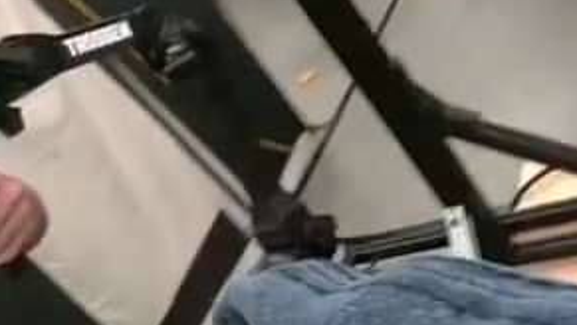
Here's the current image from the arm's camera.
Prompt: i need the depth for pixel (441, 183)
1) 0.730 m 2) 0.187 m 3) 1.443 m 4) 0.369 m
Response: 1

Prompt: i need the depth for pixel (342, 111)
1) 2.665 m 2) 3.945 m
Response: 2

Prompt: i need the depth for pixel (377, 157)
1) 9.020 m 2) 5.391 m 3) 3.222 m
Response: 3

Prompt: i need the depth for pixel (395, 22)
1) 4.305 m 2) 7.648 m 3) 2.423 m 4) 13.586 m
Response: 1

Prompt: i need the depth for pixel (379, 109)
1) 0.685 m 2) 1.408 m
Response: 1

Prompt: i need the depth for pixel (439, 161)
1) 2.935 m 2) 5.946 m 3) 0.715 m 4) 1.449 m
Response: 3

